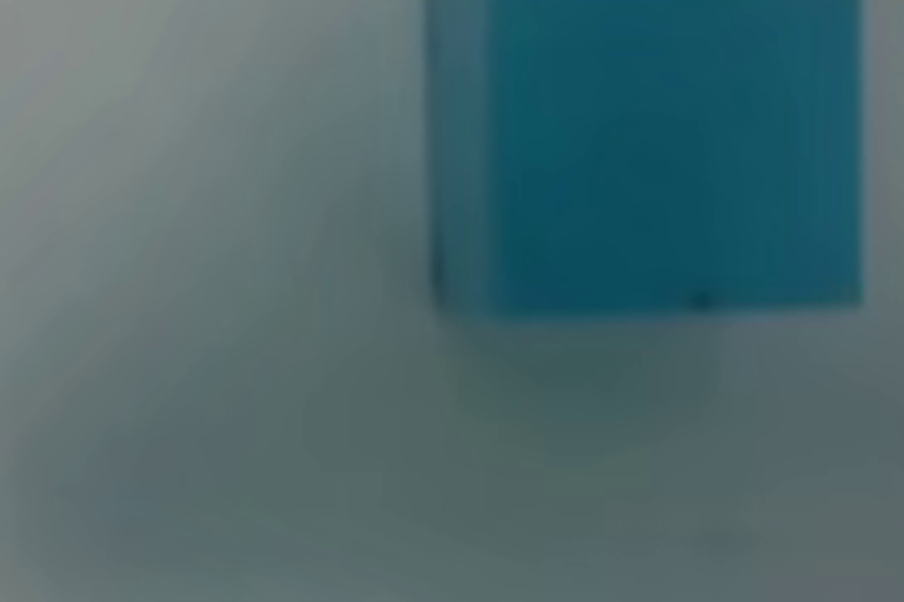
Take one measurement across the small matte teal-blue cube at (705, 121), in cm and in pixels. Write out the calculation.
True size ≈ 4.4 cm
Opposite edges: (433, 121), (862, 121)
Size in the image = 862 - 433 = 429 px
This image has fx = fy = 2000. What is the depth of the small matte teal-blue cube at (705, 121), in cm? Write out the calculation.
Distance from the camera = focal length · true size / size in the image = 2000 · 4.4 / 429 = 20.5 cm
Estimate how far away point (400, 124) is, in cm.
22.1
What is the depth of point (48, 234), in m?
0.218
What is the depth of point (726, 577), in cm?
22.6
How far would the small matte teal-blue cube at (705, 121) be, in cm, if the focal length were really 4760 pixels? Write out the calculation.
Distance from the camera = focal length · true size / size in the image = 4760 · 4.4 / 429 = 48.8 cm
